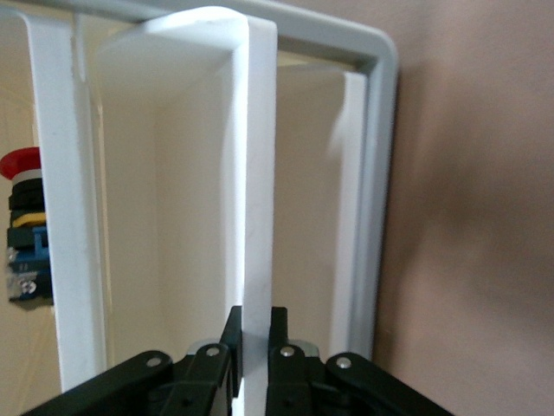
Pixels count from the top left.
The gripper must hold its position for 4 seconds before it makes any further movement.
Is point (227,262) more than 0.3 metres from where the picture was taken? Return a boolean.
=> false
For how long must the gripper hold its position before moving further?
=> The gripper must hold its position for 4 seconds.
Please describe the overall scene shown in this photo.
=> Two black gripper fingers are positioned around the edge of a white upright panel inside a pale compartment with a rounded grey frame. A switch with a red cap is partly visible at the left, and a plain brownish surface lies to the right.
depth of point (428,88)
=> 0.162 metres
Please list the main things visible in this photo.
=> Black gripper, white panels, grey frame, red-capped switch
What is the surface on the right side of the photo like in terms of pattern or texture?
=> Plain brownish, with soft shadows
